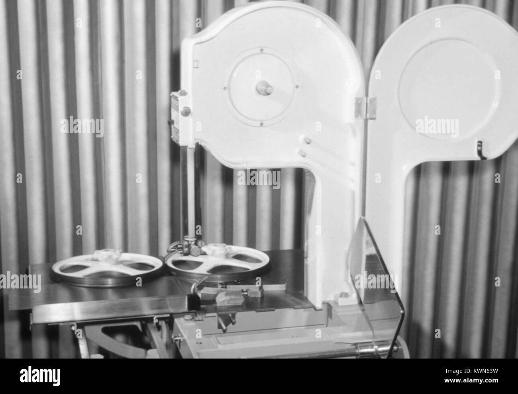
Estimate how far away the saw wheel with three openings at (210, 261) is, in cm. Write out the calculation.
Opposite edges: (164, 263), (270, 263)
Actual size ≈ 30.0 cm
Size in pixels = 270 − 164 = 106 px
Focal length ≈ 640 px
Depth = focal length × actual size / size in pixels = 640 × 30.0 / 106 = 181.1 cm
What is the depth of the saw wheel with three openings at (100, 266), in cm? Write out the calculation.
Opposite edges: (50, 268), (163, 268)
Actual size ≈ 30.5 cm
Size in pixels = 163 − 50 = 113 px
Depth = focal length × actual size / size in pixels = 640 × 30.5 / 113 = 172.7 cm
